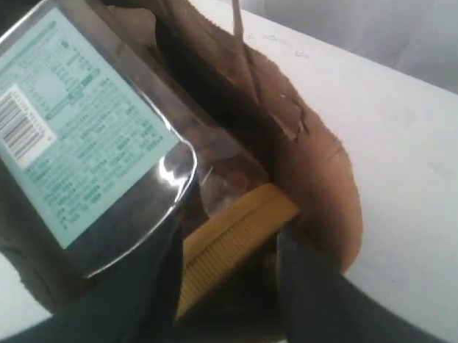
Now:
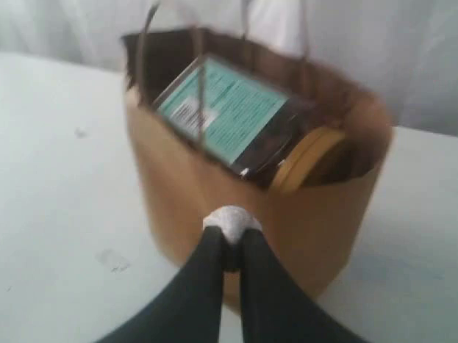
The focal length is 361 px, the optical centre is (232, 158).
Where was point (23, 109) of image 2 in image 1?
out of view
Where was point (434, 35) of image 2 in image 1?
out of view
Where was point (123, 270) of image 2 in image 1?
hidden
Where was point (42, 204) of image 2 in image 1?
out of view
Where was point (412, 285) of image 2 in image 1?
hidden
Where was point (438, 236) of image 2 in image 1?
[391, 243]
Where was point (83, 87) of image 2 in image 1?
out of view
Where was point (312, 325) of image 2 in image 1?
on the gripper
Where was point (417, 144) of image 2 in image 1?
[399, 112]
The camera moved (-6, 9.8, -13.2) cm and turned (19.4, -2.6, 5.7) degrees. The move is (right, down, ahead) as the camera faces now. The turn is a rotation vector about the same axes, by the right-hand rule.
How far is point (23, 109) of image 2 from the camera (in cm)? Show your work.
In image 1: out of view, so can't triangulate
Depth ≈ 75.8 cm
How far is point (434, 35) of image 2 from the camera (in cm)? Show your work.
In image 1: out of view, so can't triangulate
Depth ≈ 60.7 cm
